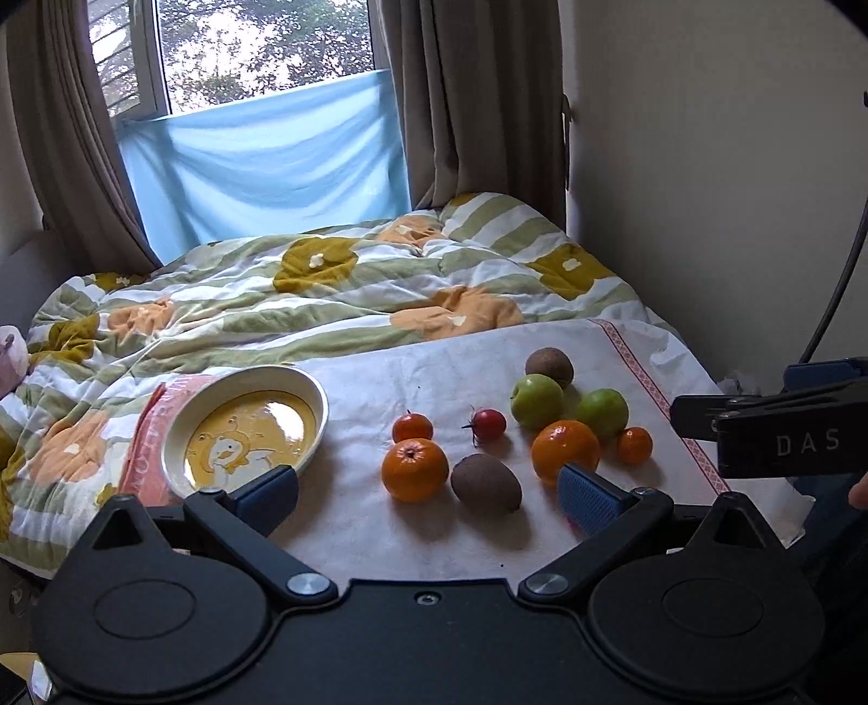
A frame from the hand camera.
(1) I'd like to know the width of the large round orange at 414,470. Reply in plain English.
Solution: The large round orange at 414,470 has a width of 57 millimeters.
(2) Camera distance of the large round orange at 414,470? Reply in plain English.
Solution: The camera sees the large round orange at 414,470 at a depth of 330 millimeters.
